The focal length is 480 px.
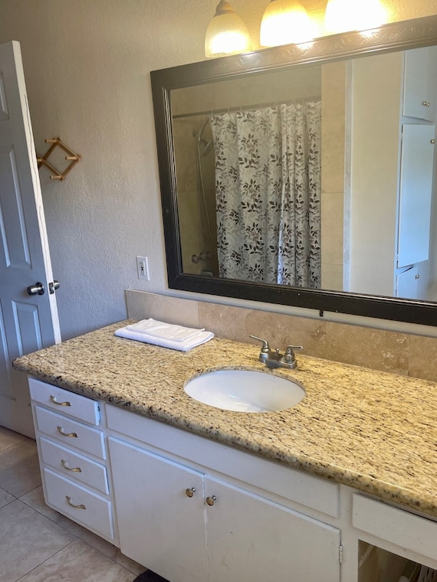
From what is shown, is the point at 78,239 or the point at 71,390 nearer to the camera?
the point at 71,390

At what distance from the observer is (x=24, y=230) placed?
2.33 meters

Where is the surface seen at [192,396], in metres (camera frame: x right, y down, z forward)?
(-0.09, 0.36, 1.64)

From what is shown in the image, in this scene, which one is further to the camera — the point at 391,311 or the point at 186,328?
the point at 186,328

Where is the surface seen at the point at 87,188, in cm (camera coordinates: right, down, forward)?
(-64, -50, 235)

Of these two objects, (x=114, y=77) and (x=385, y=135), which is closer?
(x=385, y=135)

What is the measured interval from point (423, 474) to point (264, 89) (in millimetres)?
1331

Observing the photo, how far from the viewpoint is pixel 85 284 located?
252cm

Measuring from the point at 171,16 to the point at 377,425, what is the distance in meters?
1.65

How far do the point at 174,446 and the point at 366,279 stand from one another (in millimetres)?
826

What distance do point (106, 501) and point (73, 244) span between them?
129 centimetres

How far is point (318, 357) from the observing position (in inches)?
69.4

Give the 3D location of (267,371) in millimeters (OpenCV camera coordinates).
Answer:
(173, 280, 1680)

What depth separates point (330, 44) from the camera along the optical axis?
151 centimetres

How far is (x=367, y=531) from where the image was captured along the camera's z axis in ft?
3.74

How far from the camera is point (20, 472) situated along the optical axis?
2.51 meters

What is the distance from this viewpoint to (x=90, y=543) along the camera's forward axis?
6.60 feet

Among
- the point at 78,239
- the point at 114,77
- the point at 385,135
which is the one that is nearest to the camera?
the point at 385,135

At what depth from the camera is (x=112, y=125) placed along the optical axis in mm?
2155

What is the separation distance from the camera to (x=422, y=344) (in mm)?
1529

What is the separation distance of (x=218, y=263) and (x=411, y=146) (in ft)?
2.82

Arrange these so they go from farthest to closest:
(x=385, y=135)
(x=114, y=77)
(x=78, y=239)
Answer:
(x=78, y=239) → (x=114, y=77) → (x=385, y=135)

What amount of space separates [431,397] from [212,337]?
35.2 inches
